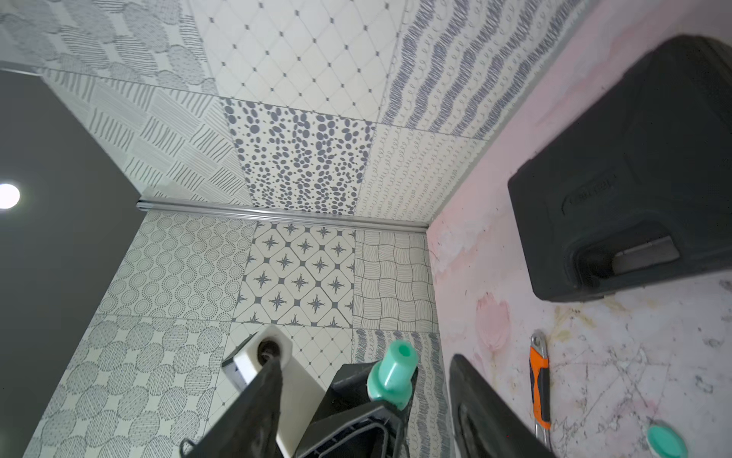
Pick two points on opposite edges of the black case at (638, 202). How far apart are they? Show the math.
Actual size ~ 18.8 cm
Opposite edges: (612, 87), (657, 281)
Apparent size = sqrt((657 - 612)**2 + (281 - 87)**2) = 199 px
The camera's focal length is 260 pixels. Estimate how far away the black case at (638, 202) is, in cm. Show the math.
Distance = focal length * actual size / apparent size = 260 * 18.8 / 199 = 24.6 cm
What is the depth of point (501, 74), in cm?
48.5
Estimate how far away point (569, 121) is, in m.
0.389
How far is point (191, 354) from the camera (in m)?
0.651
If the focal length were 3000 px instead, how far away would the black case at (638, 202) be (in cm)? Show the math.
Distance = focal length * actual size / apparent size = 3000 * 18.8 / 199 = 283.4 cm
